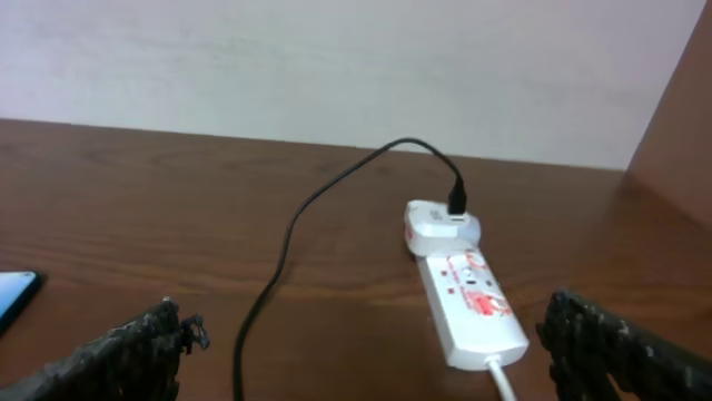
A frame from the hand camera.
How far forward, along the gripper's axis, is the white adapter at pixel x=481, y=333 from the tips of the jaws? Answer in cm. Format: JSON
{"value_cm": 13.9}
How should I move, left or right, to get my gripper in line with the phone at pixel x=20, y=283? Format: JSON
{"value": "left"}
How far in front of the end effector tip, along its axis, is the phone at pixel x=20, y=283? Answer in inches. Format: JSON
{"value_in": 6.5}
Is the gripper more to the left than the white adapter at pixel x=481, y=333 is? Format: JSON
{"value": true}
